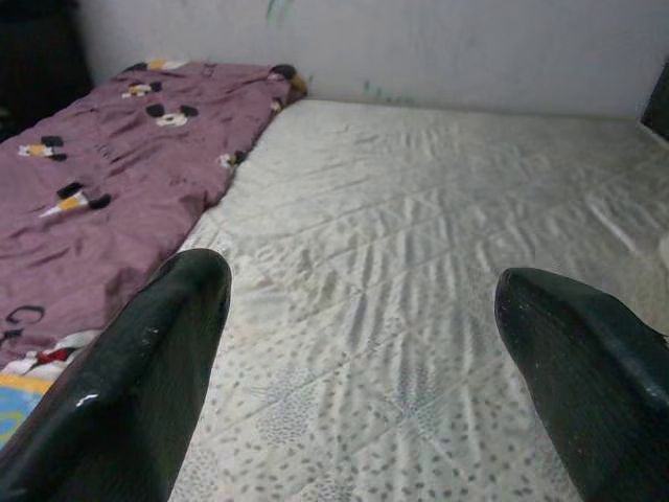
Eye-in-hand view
| depth reading for point (500, 397) | 50 centimetres. |
| point (187, 326) camera distance | 7 centimetres. |
| point (377, 105) distance to camera | 140 centimetres. |
